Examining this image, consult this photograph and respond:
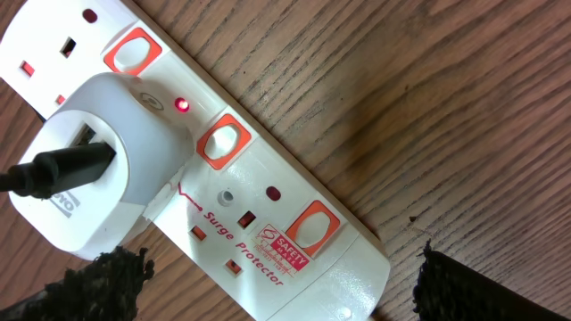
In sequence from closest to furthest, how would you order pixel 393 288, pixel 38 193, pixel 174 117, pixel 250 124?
pixel 38 193 < pixel 174 117 < pixel 250 124 < pixel 393 288

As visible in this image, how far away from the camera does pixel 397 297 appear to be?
150 millimetres

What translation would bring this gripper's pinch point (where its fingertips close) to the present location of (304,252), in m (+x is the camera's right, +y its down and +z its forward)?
(0.010, 0.006, 0.030)

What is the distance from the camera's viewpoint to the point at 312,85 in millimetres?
136

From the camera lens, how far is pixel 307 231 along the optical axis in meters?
0.125

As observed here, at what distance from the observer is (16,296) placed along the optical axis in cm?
19.0

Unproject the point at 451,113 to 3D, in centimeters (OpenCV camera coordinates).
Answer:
(7.6, -2.1, 13.0)

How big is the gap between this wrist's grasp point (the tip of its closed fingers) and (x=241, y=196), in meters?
0.040

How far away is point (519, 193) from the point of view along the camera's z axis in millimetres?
132

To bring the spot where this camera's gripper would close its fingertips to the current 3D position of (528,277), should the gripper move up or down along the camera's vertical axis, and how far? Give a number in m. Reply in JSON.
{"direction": "down", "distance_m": 0.022}

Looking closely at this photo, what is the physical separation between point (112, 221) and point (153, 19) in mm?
100

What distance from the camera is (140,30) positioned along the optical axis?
0.125 metres

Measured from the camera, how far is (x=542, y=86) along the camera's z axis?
0.122 metres

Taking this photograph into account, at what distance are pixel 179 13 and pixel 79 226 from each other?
4.10 inches

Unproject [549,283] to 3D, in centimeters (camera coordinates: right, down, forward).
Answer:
(12.7, 6.0, 13.7)

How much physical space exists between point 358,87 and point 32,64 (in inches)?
5.83

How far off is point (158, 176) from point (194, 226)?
4.0 centimetres

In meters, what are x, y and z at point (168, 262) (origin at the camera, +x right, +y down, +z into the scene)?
(-0.066, 0.060, 0.167)

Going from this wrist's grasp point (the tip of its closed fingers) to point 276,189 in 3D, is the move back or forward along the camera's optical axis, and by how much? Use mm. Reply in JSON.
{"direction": "forward", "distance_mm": 29}

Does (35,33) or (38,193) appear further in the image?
(35,33)

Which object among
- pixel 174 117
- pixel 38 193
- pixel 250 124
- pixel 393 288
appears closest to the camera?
pixel 38 193

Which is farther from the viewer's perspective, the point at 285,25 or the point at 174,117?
the point at 285,25

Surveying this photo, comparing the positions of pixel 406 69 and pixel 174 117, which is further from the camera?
pixel 406 69

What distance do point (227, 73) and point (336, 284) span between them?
0.362 feet

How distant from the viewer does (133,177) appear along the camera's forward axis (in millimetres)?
95

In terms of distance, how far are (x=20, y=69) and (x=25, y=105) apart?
0.042 meters

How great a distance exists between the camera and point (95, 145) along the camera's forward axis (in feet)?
0.296
